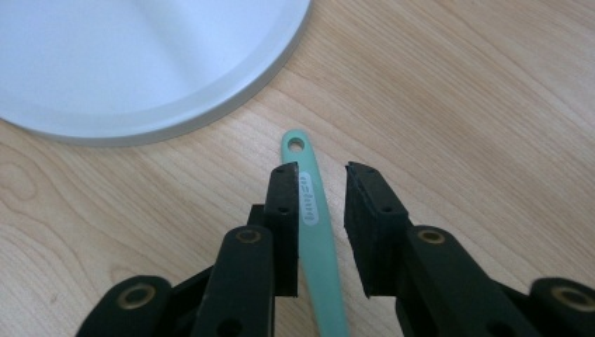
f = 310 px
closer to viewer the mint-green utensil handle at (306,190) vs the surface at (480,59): The mint-green utensil handle at (306,190).
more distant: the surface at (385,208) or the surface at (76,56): The surface at (76,56).
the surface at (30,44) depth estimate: 15.3 centimetres.
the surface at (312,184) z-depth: 14.2 centimetres.
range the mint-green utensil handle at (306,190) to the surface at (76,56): 13.3 centimetres.
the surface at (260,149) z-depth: 15.3 centimetres.
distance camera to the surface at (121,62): 15.2 centimetres.
